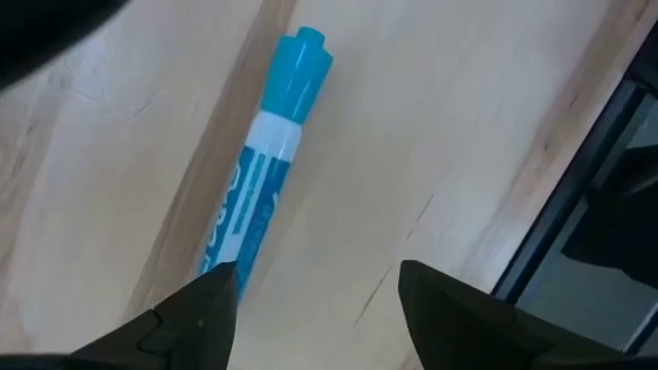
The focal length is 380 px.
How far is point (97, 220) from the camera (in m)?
0.133
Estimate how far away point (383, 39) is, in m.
0.134
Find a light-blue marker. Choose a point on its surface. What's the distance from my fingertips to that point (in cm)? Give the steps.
Where the fingertips would meet: pixel (323, 281), depth ≈ 11.0 cm
Light-blue marker: pixel (261, 176), depth ≈ 12.7 cm
Ahead = object depth - fingertip depth = 12.7 - 11.0 = 1.7 cm
Right of the fingertips ≈ -1.9 cm
Down from the fingertips ≈ -3.2 cm
Total distance = √(ahead² + right² + down²) = √(1.7² + (-1.9)² + (-3.2)²) = 4.1 cm
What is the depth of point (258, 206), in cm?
13.0
